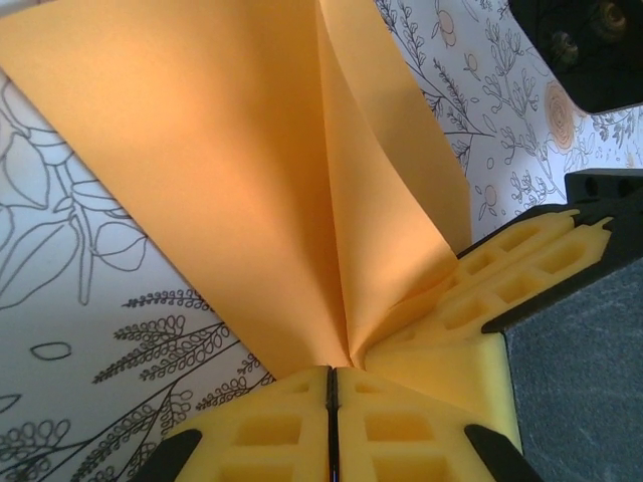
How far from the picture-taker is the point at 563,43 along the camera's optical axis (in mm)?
101

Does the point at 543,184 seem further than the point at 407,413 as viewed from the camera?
Yes

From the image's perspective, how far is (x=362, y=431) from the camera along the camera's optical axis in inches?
2.47

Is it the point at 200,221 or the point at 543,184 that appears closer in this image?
the point at 200,221

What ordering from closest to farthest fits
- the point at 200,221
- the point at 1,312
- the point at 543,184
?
1. the point at 1,312
2. the point at 200,221
3. the point at 543,184

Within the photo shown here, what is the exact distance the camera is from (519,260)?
0.09 metres

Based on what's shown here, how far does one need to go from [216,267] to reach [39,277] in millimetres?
31

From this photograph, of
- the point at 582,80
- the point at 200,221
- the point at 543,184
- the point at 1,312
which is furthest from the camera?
the point at 543,184

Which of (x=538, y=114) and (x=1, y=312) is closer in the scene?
(x=1, y=312)

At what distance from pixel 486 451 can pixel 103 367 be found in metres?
0.07

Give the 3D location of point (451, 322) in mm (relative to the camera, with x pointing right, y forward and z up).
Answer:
(29, 89, -18)

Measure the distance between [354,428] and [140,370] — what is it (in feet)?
0.14

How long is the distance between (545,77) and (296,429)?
0.721ft

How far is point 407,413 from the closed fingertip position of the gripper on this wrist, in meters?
0.03

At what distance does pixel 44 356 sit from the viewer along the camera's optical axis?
6.4cm

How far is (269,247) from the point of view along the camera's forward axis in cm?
9.1

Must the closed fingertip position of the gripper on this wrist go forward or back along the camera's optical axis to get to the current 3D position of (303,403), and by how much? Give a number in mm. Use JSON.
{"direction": "back", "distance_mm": 22}

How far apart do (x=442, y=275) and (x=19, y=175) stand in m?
0.09

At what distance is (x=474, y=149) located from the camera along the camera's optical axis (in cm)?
15.5

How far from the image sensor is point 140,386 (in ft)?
0.24

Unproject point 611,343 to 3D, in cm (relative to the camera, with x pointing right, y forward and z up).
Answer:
(5.2, 7.0, -1.8)

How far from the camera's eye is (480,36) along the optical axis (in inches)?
6.51

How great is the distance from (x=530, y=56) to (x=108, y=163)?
207 millimetres

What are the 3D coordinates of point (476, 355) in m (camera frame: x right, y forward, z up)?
(0.029, 0.074, -0.022)

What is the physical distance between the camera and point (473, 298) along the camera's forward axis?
9.0cm

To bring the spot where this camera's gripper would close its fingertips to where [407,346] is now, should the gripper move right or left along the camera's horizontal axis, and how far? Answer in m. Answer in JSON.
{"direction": "right", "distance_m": 0.017}

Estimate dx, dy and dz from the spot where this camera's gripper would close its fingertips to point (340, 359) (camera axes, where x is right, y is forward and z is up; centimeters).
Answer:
(0.2, 0.7, 0.4)
